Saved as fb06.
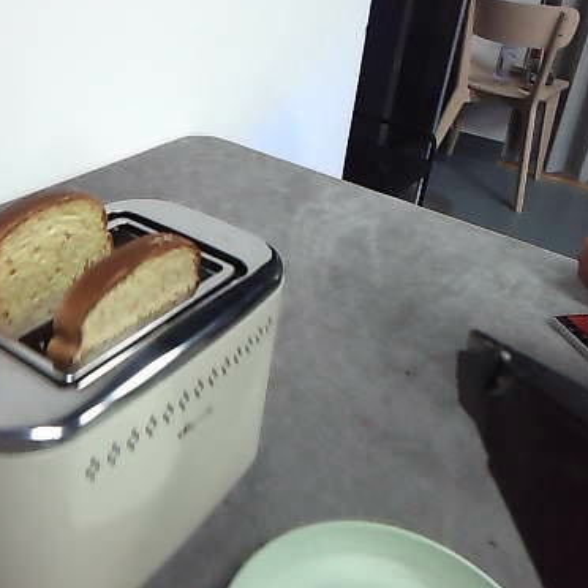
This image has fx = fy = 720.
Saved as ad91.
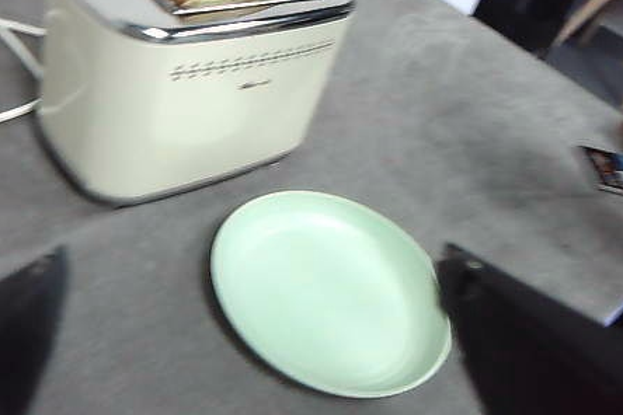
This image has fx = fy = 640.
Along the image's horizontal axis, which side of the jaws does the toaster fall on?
left
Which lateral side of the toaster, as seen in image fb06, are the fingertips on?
right
